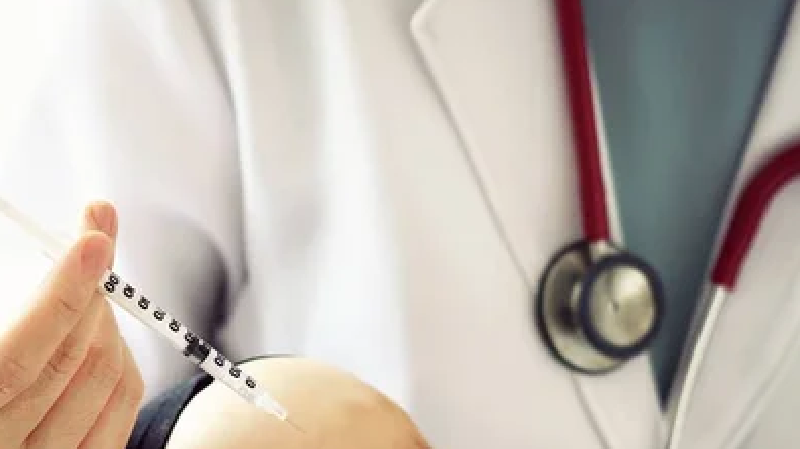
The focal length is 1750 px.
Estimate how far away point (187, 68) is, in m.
0.619
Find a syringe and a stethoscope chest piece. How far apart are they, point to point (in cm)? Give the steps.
Syringe: pixel (143, 311), depth ~ 52.0 cm
Stethoscope chest piece: pixel (597, 305), depth ~ 61.7 cm
Difference in the image plane ~ 15.4 cm
Depth difference = 61.7 - 52.0 = 9.7 cm
Total distance = sqrt(difference in the image plane**2 + depth difference**2) = sqrt(15.4**2 + 9.7**2) = 18.2 cm
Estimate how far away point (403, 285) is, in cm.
62.2
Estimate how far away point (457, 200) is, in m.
0.628
